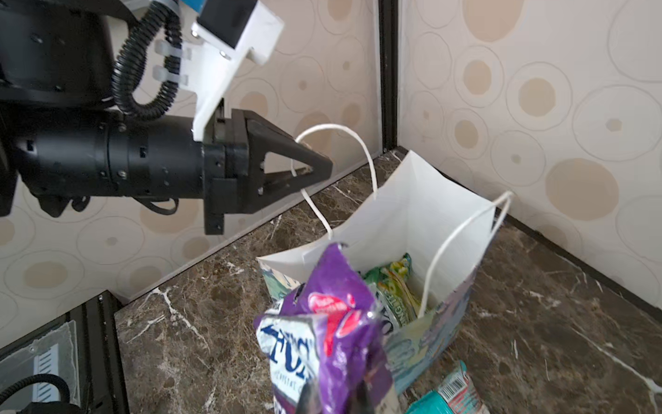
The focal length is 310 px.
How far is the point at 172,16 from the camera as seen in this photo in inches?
7.50

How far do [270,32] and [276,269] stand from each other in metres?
0.174

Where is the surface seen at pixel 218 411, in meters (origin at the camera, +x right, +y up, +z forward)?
(-0.164, -0.278, 0.447)

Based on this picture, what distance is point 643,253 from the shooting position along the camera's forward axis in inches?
18.56

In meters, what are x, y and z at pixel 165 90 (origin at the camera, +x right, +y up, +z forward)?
(-0.108, 0.070, 0.208)

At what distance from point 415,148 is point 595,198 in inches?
15.45

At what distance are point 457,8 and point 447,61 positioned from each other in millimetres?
86

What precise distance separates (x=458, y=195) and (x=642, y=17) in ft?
1.015

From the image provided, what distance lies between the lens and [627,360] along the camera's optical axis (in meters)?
0.420

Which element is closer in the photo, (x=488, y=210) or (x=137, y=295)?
(x=488, y=210)

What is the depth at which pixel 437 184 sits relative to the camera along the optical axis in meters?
0.333

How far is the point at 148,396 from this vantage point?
18.74 inches

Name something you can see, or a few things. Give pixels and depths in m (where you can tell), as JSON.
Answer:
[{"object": "paper bag", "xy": [410, 212], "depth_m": 0.389}, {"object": "loose handle", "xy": [444, 248]}, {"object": "purple packet", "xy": [338, 309], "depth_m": 0.089}]

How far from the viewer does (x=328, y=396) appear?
7.6 cm

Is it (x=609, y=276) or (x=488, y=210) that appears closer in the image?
(x=488, y=210)

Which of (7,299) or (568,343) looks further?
(7,299)

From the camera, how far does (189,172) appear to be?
0.717ft

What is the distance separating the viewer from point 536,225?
60.4 cm
